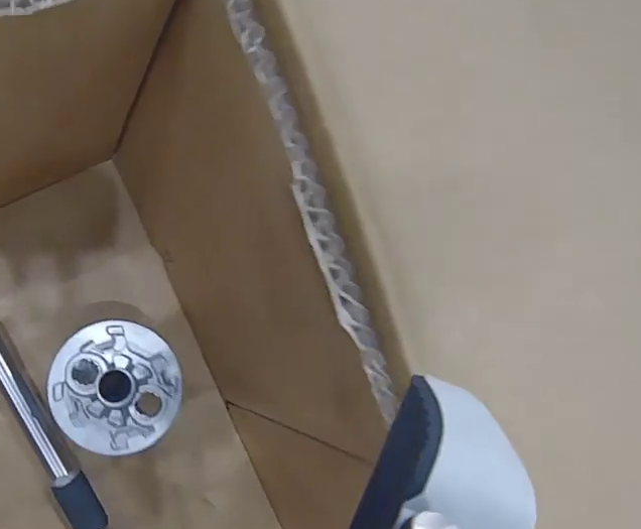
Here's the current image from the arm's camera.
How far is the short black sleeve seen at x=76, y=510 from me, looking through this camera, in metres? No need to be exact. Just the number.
0.21
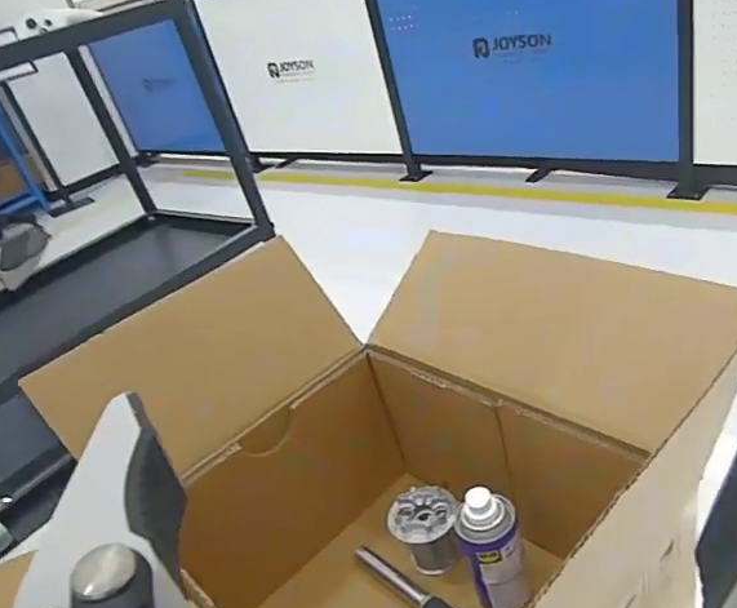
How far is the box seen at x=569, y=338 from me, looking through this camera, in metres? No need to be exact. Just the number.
0.40
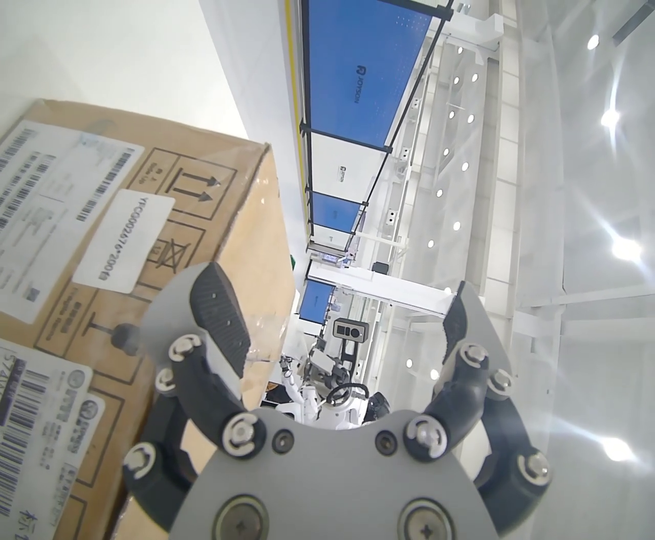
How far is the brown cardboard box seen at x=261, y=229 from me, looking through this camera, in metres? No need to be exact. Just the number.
0.15
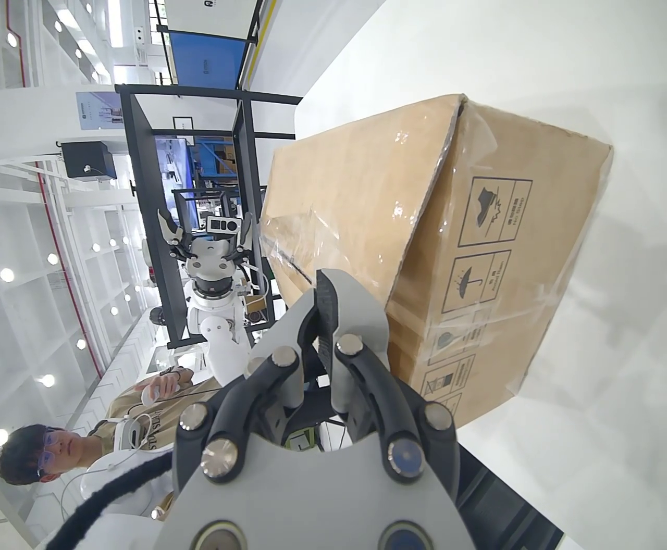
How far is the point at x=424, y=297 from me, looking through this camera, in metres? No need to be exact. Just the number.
0.13
